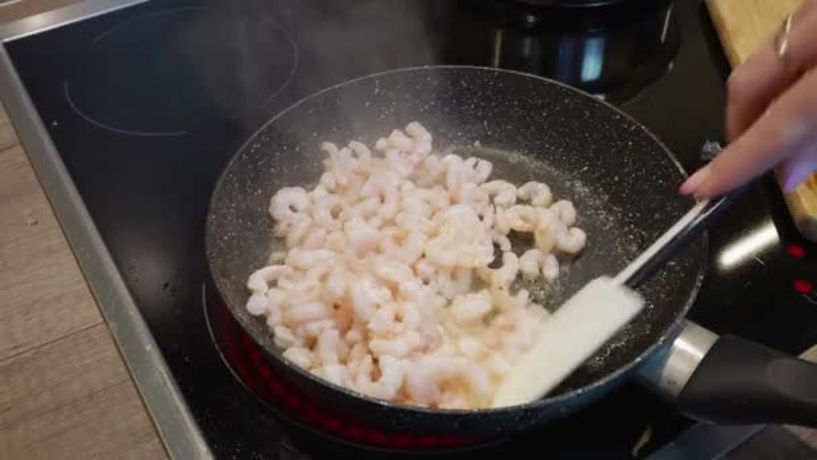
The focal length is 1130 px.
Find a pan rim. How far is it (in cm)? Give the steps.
Location: (470, 412)
Endpoints: (217, 186), (688, 311)
Apparent size = √((688 - 217)² + (311 - 186)²) = 487 px
Actual size ≈ 24.6 cm
Depth = focal length × actual size / apparent size = 1130 × 24.6 / 487 = 57.1 cm
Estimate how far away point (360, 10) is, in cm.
85.5
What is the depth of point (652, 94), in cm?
77.6
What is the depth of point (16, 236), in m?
0.656
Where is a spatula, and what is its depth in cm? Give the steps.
Location: (598, 312)
Endpoints: (496, 406), (741, 188)
Apparent size = √((741 - 496)² + (406 - 188)²) = 328 px
Actual size ≈ 17.6 cm
Depth = focal length × actual size / apparent size = 1130 × 17.6 / 328 = 60.6 cm
